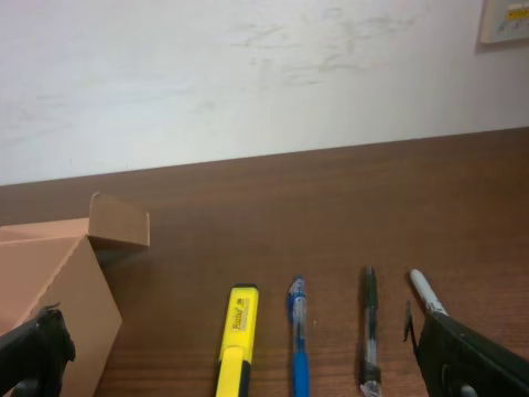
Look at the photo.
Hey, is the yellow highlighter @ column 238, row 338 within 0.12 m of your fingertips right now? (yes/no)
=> no
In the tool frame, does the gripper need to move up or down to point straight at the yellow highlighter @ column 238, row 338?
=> down
